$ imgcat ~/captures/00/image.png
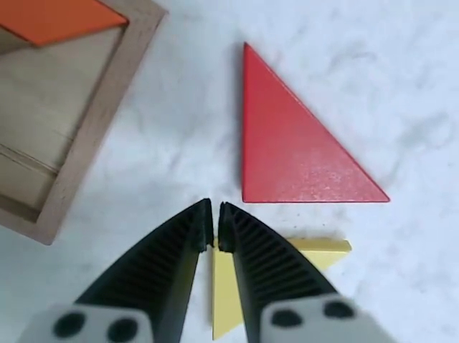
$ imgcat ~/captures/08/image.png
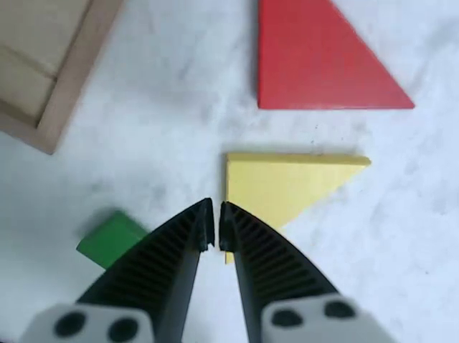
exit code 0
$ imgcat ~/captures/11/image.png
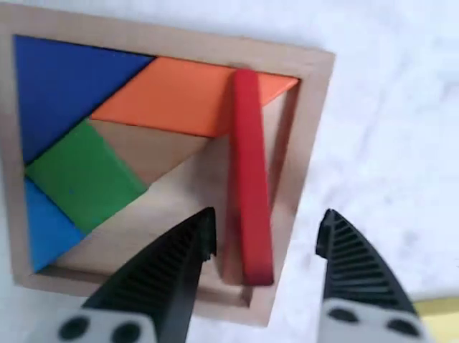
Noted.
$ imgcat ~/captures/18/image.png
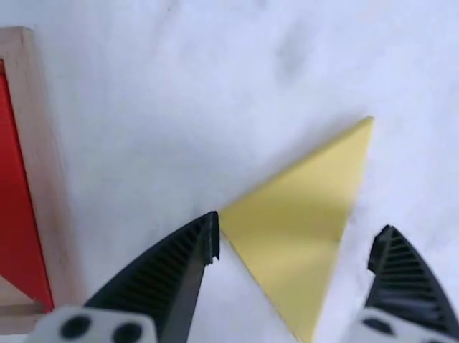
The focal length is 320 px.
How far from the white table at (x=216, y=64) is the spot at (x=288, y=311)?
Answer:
Around 4.1 in.
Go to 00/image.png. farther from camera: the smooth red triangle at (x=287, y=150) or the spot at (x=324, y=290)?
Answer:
The smooth red triangle at (x=287, y=150) is further.
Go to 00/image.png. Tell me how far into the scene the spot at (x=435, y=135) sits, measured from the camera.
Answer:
5.6 in, roughly.
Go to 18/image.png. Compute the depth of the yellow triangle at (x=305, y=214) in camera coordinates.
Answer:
About 4.8 in from the camera.
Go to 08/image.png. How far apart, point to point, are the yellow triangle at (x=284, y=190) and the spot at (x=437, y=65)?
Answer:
They're about 3.3 in apart.
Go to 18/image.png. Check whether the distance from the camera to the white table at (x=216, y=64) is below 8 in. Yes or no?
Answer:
Yes.
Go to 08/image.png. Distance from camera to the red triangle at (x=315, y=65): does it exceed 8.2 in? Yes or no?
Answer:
No.
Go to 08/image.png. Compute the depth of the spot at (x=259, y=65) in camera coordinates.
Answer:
The spot at (x=259, y=65) sits about 5.2 in away.
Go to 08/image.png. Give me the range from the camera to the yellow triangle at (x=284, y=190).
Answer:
Looks like 6.1 in.
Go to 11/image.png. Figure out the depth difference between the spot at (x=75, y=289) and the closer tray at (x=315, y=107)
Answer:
Roughly 1.5 in farther from the camera.
